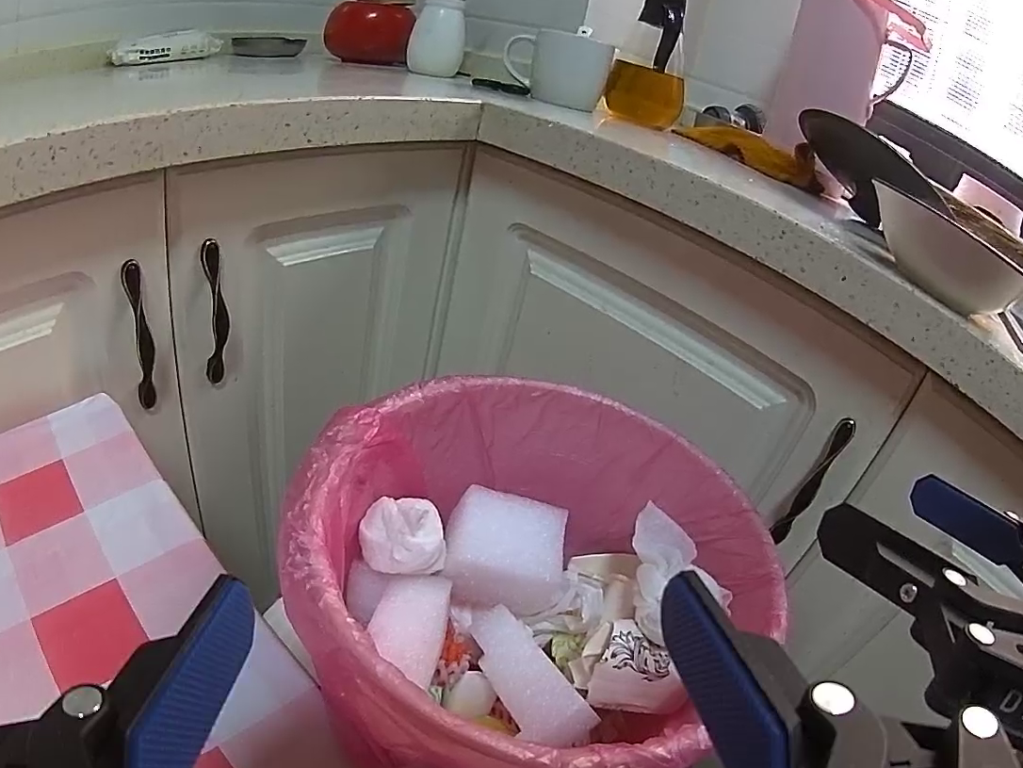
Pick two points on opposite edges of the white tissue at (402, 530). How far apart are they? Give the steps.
Actual size: about 4.1 cm
Edge pixels: (402, 498), (402, 574)
Apparent size = 574 - 498 = 76 px
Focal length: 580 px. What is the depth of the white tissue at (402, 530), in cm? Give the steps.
Depth = focal length * actual size / apparent size = 580 * 4.1 / 76 = 31.3 cm
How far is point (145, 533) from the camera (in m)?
0.29
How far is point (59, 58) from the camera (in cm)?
56.0
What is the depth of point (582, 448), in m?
0.36
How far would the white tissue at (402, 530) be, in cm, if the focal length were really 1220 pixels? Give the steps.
Depth = focal length * actual size / apparent size = 1220 * 4.1 / 76 = 65.8 cm
